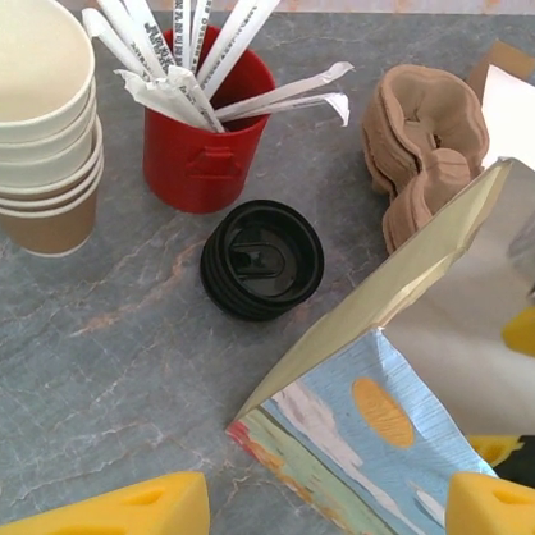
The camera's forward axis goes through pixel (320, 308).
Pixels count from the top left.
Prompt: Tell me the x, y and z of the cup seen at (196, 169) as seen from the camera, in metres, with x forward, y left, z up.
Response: [0.380, 0.093, 0.105]

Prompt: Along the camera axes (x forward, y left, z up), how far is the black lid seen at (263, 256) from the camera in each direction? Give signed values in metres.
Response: [0.405, 0.046, 0.042]

